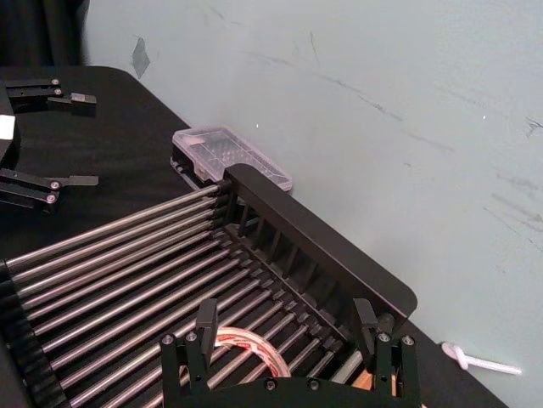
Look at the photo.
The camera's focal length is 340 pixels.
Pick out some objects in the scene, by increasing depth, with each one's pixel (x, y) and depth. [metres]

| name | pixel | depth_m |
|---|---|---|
| orange object | [364, 381] | 0.249 |
| black metal roller rack | [84, 318] | 0.272 |
| white plastic hook | [453, 351] | 0.331 |
| clear plastic box | [210, 150] | 0.438 |

